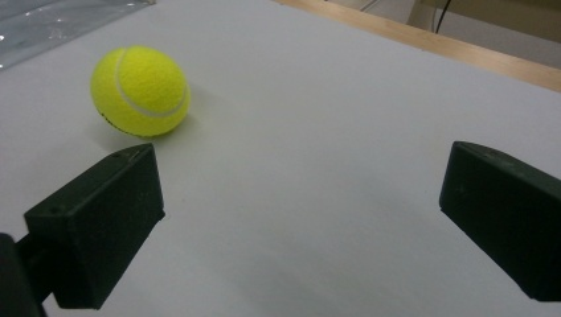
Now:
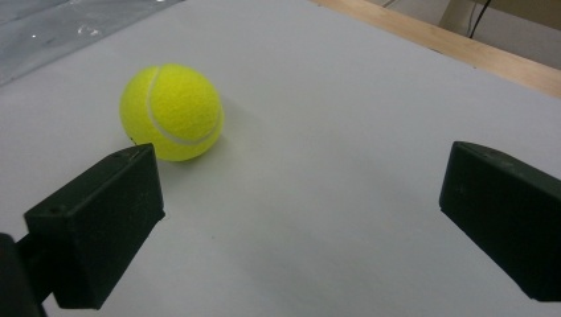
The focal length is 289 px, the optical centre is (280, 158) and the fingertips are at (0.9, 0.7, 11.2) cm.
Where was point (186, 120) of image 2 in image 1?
[152, 93]
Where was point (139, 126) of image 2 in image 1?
[109, 99]
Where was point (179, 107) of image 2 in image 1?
[145, 81]
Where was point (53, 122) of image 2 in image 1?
[27, 111]
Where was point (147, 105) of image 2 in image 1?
[115, 79]
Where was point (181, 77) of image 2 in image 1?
[147, 55]
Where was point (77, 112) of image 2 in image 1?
[51, 102]
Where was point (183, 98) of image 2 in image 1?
[149, 73]
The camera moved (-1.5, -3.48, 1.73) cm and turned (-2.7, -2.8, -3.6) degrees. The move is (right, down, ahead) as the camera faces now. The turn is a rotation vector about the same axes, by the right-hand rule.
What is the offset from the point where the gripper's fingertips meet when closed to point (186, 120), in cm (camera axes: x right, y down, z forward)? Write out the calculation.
Same point in image 1: (152, 93)
Lens distortion: small
Without the rotation = (152, 93) rotated by (2.7, 2.8, 3.6) degrees = (172, 73)
Shift in y = 73 − 120 = -47 px
Pixels from centre = 73 − 158 = -85 px
Depth = (focal length × move down − pixels from centre × move ahead) ÷ shift = (289 × (-3.48) − (-85) × 1.73) ÷ (-47) = (-1005.72 − (-147.05)) ÷ (-47) = -858.67 ÷ (-47) = 18.3 cm
Right of the camera = (x − centre x) × depth ÷ focal length = (186 − 280) × 18.3 ÷ 289 = -6.0 cm
Down from the camera = (y − centre y) × depth ÷ focal length = (120 − 158) × 18.3 ÷ 289 = -2.4 cm
Offset = (right, down, depth) − fingertips = (-6.0, -2.4, 18.3) − (0.9, 0.7, 11.2) = (-6.9, -3.1, 7.1) cm
Between the fingers? no
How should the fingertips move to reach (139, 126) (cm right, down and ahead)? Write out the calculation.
Same point in image 1: (109, 99)
Lens distortion: small
Without the rotation = (109, 99) rotated by (2.7, 2.8, 3.6) degrees = (130, 76)
Shift in y = 76 − 126 = -50 px
Pixels from centre = 76 − 158 = -82 px
Depth = (focal length × move down − pixels from centre × move ahead) ÷ shift = (289 × (-3.48) − (-82) × 1.73) ÷ (-50) = (-1005.72 − (-141.86)) ÷ (-50) = -863.86 ÷ (-50) = 17.3 cm
Right of the camera = (x − centre x) × depth ÷ focal length = (139 − 280) × 17.3 ÷ 289 = -8.4 cm
Down from the camera = (y − centre y) × depth ÷ focal length = (126 − 158) × 17.3 ÷ 289 = -1.9 cm
Offset = (right, down, depth) − fingertips = (-8.4, -1.9, 17.3) − (0.9, 0.7, 11.2) = (-9.3, -2.6, 6.1) cm
Between the fingers? no
